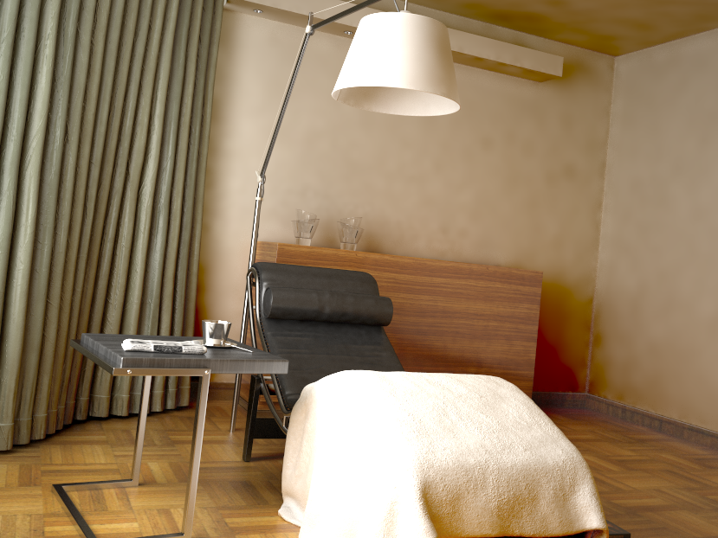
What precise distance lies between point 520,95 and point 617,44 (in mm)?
752

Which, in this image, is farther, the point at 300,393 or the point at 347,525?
the point at 300,393

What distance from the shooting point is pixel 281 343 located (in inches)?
123

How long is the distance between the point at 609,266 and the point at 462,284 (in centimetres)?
140

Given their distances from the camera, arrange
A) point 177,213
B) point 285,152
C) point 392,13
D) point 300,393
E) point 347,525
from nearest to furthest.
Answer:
point 347,525 < point 392,13 < point 300,393 < point 177,213 < point 285,152

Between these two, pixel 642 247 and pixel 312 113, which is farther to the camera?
pixel 642 247

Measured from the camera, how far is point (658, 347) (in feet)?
15.6

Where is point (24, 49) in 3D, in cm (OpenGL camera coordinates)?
(-123, 81, -281)

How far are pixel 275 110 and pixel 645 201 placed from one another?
8.12ft

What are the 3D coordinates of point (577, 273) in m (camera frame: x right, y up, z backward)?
(1.51, -0.03, -5.25)

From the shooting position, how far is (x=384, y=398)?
2203 mm

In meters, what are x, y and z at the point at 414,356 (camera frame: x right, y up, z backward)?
(0.31, -0.49, -4.29)

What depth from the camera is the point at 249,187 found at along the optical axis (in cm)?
432

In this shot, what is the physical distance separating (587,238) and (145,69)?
3.20 m

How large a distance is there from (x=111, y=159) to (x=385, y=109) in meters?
1.31

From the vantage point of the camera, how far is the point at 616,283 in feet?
16.9

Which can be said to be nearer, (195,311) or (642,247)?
(195,311)

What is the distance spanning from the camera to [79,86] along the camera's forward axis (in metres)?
3.09

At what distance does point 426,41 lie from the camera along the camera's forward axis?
8.07 feet

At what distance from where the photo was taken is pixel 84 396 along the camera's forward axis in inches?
137

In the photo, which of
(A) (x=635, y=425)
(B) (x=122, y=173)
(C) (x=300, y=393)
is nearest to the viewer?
(C) (x=300, y=393)

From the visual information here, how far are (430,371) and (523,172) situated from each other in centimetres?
157

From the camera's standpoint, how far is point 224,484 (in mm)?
2824
